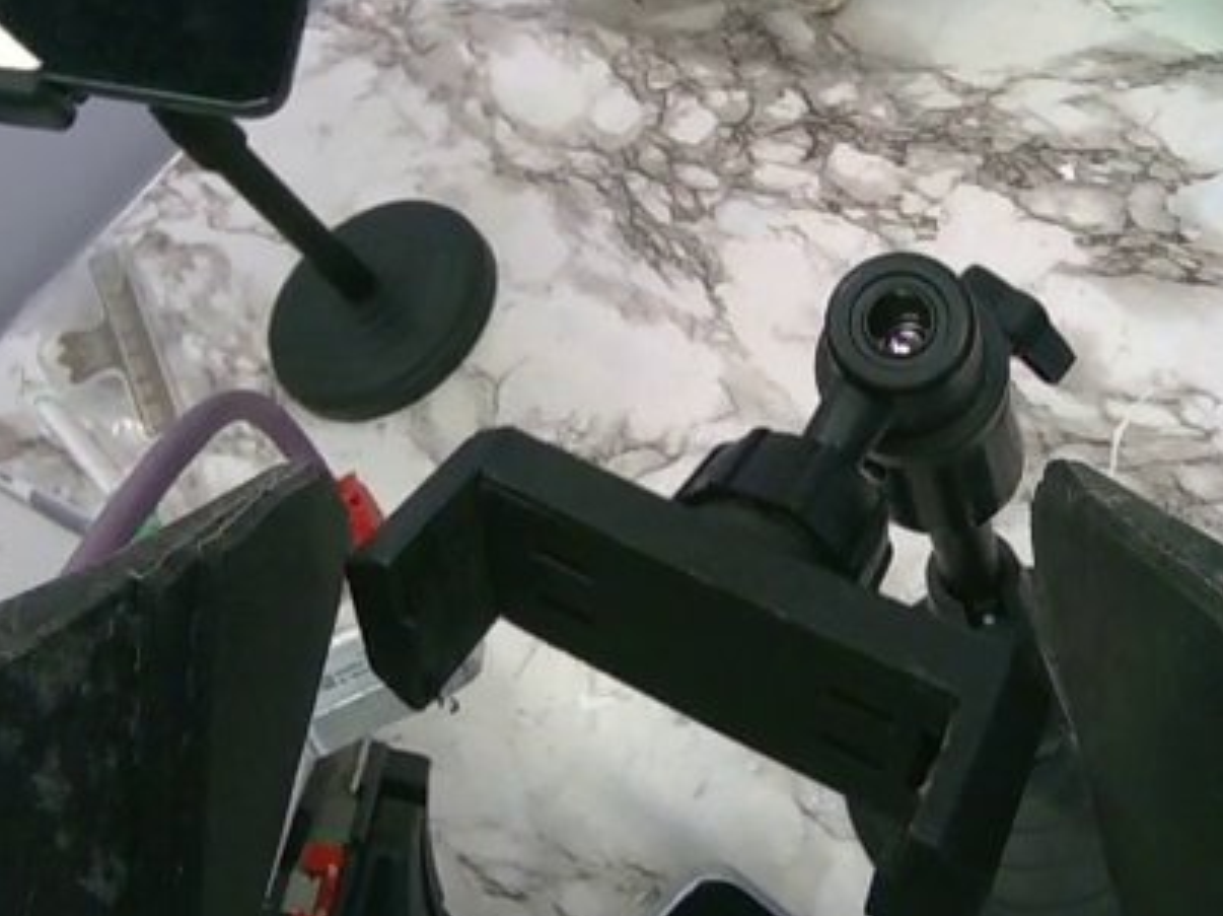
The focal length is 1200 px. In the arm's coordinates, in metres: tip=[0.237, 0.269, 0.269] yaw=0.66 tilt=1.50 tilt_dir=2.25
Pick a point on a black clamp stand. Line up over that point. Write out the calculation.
Black clamp stand: at (384, 308)
Spot straight below the gripper: (986, 885)
Offset right in the picture ≈ -0.228 m
Offset up in the picture ≈ 0.250 m
Picture right, in the arm's axes = (cos(yaw), sin(yaw)) = (cos(0.66), sin(0.66)) = (0.790, 0.613)
Picture up, in the arm's axes = (-sin(yaw), cos(yaw)) = (-0.613, 0.790)
Move = offset right × picture right + offset up × picture up = -0.228 × (0.790, 0.613) + 0.250 × (-0.613, 0.790) = (-0.333, 0.058) m
Goal = tip + move = (0.237, 0.269) + (-0.333, 0.058) = (-0.096, 0.327) m
Length of the move = √((-0.333)² + 0.058²) = 0.338 m
Lined up before moving (within 0.02 m)? 0.338 ≥ 0.02, so no
